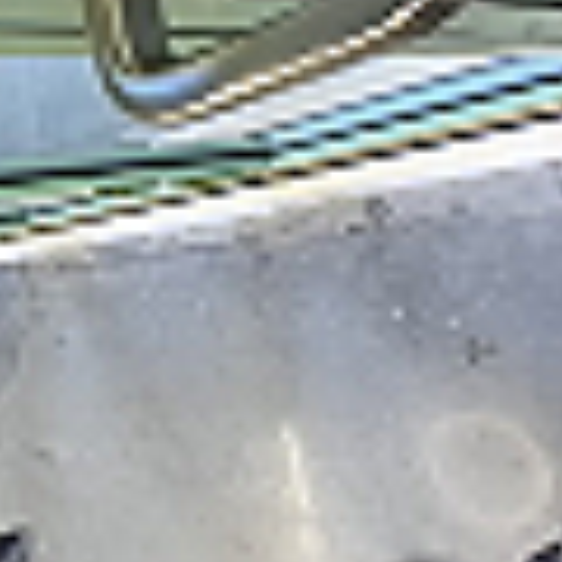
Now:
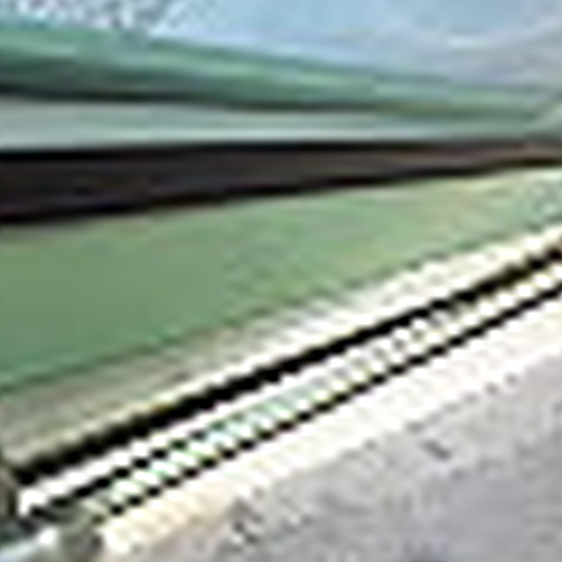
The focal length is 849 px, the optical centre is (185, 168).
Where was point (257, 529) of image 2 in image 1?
[386, 217]
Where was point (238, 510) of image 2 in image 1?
[373, 200]
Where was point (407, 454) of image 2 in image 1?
[539, 185]
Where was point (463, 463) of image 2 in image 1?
out of view
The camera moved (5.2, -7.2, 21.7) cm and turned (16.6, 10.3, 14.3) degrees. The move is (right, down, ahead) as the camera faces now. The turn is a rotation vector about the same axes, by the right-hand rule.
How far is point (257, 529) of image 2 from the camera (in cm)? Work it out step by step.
In image 1: (386, 217)
Lens distortion: small
With the camera's turn undone = (386, 217) rotated by (-16.6, -10.3, -14.3) degrees = (274, 433)
Shift in y = 433 - 529 = -96 px
Pixels from centre = 433 - 168 = 265 px
Depth = (focal length * move down - pixels from centre * move ahead) / shift = (849 * (-7.2) - 265 * 21.7) / (-96) = (-6112.8 - 5750.5) / (-96) = -11863.3 / (-96) = 123.6 cm
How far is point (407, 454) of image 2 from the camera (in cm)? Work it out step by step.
In image 1: (539, 185)
Lens distortion: small
With the camera's turn undone = (539, 185) rotated by (-16.6, -10.3, -14.3) degrees = (404, 360)
Shift in y = 360 - 454 = -94 px
Pixels from centre = 360 - 168 = 192 px
Depth = (focal length * move down - pixels from centre * move ahead) / shift = (849 * (-7.2) - 192 * 21.7) / (-94) = (-6112.8 - 4166.4) / (-94) = -10279.2 / (-94) = 109.4 cm
